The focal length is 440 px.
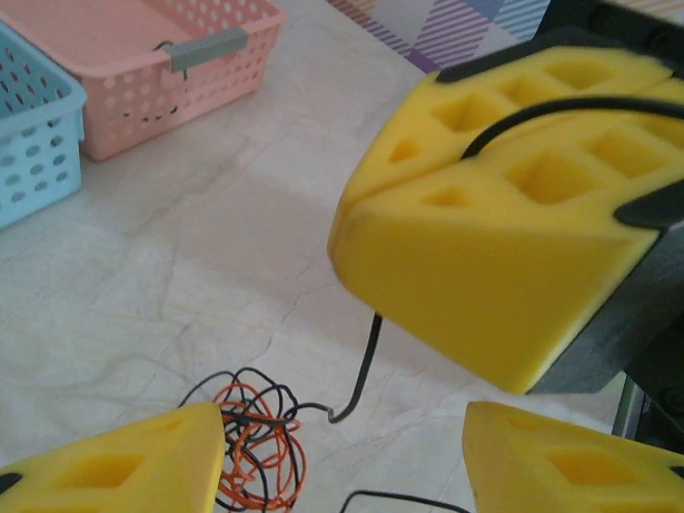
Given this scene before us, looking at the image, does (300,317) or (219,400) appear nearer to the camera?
(219,400)

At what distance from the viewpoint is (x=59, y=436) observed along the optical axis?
0.22 meters

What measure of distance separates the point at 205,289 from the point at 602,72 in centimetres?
26.5

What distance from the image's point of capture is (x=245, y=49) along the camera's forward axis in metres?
0.37

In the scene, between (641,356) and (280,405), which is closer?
(641,356)

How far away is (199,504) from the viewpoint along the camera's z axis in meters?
0.08

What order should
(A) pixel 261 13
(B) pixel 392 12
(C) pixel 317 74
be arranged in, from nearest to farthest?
(A) pixel 261 13
(C) pixel 317 74
(B) pixel 392 12

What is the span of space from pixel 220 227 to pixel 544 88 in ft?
0.94

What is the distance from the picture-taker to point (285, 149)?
0.41m

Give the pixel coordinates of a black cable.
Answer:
(368, 354)

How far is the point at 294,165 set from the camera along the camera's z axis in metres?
0.40

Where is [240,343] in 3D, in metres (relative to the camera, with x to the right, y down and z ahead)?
(-0.066, 0.056, 0.282)

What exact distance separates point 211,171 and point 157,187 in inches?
1.86

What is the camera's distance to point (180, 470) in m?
0.07

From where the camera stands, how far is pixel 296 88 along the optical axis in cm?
47.4

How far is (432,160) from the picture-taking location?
66 mm

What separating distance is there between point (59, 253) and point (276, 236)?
0.15m

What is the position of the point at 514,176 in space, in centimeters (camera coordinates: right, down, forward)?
(2.5, -1.2, 6.4)
